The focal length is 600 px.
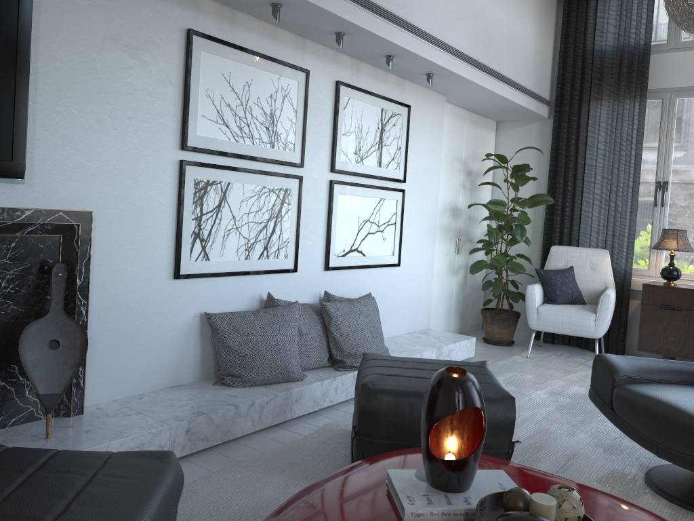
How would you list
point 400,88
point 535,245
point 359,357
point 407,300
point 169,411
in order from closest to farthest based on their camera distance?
point 169,411, point 359,357, point 400,88, point 407,300, point 535,245

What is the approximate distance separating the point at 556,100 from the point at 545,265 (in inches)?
54.7

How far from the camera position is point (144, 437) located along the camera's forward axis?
2124mm

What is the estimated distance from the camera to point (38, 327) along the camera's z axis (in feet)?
6.76

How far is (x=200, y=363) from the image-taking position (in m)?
2.80

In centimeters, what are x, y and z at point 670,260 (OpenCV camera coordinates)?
(230, 17, 426)

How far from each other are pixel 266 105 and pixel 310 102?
13.9 inches

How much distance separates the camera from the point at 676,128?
459 cm

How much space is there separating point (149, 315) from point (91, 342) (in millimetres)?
271

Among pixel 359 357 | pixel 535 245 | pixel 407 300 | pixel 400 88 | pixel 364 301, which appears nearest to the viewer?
pixel 359 357

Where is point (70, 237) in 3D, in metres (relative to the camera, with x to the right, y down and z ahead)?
(-1.01, 0.00, 2.20)

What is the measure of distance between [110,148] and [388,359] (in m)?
1.41

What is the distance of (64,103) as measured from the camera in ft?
7.21

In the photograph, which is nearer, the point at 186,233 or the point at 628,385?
the point at 628,385

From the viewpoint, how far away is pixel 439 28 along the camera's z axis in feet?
11.6

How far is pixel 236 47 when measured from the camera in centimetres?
280

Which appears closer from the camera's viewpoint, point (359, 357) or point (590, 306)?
point (359, 357)

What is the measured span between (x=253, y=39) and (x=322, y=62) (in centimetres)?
52

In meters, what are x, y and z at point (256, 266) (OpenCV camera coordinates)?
(-0.45, 0.15, 3.02)

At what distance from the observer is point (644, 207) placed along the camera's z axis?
15.5 ft

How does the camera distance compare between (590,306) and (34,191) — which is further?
(590,306)

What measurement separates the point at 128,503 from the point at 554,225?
4378 millimetres

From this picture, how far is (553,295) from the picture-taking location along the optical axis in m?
4.47
